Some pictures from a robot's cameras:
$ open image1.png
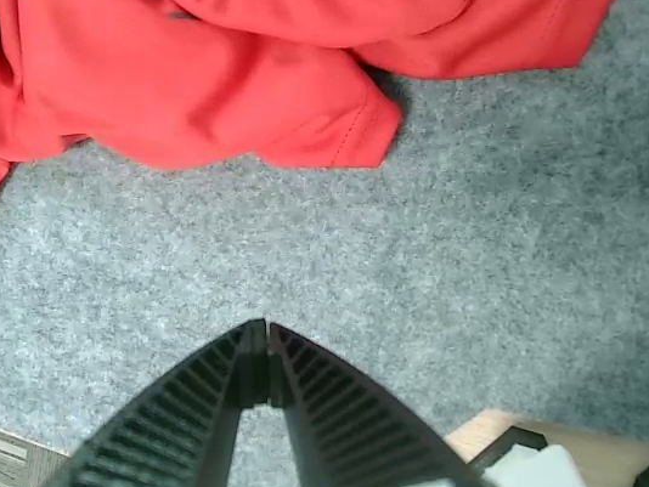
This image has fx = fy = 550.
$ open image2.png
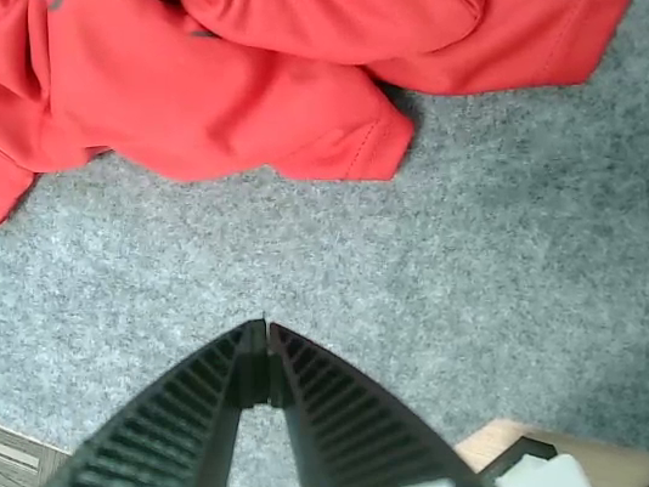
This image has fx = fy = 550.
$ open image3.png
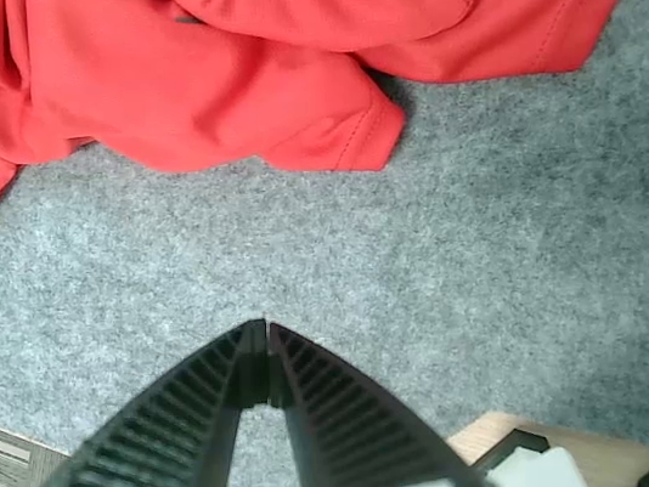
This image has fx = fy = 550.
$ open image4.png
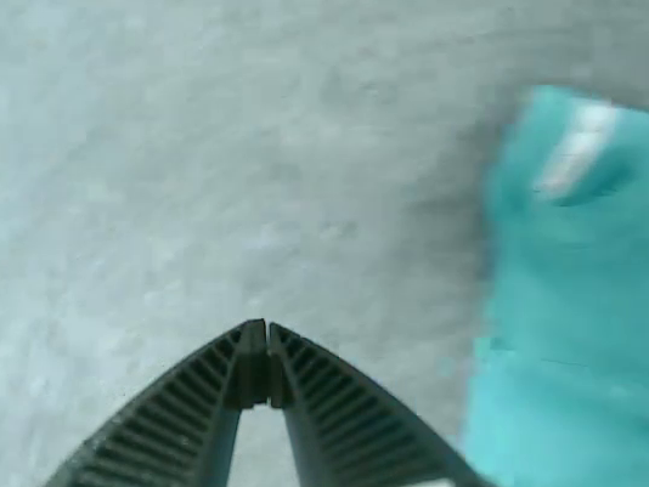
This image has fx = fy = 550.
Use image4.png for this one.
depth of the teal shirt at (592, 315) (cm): 23.2
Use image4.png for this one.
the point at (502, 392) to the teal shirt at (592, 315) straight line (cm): 5.0
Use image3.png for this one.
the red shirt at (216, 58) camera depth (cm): 19.3
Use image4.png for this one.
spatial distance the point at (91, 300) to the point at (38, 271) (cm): 3.2
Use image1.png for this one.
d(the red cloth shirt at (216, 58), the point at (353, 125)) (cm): 5.4
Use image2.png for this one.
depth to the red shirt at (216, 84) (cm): 20.1
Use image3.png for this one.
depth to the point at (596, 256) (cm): 21.6
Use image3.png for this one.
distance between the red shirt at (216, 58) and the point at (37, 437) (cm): 21.2
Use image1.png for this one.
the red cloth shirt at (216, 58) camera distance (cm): 19.2
